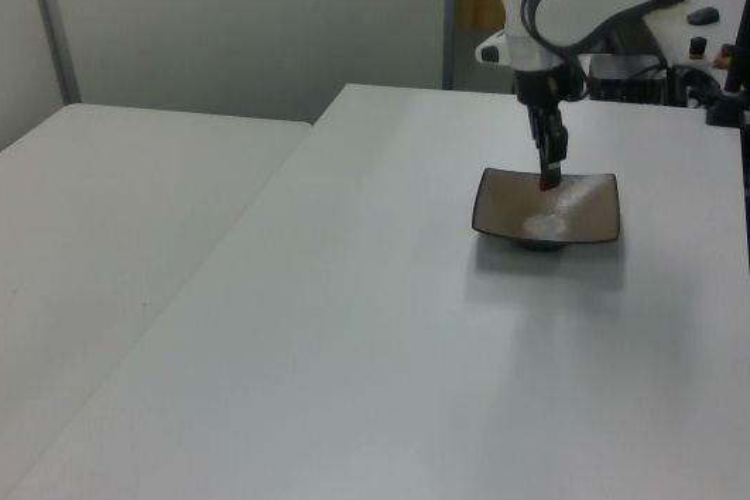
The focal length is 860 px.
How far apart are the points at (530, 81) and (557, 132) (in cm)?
7.9
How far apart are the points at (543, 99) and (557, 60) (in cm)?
5.8
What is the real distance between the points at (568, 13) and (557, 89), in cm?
19.4
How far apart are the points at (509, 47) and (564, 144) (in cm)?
15.5
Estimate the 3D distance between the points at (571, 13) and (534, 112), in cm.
25.9
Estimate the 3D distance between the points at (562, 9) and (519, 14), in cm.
13.8
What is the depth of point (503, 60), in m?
1.184
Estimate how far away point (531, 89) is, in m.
1.179
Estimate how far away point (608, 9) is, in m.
0.971
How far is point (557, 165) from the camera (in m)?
1.250
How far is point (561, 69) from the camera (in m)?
1.166
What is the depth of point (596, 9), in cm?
97.5
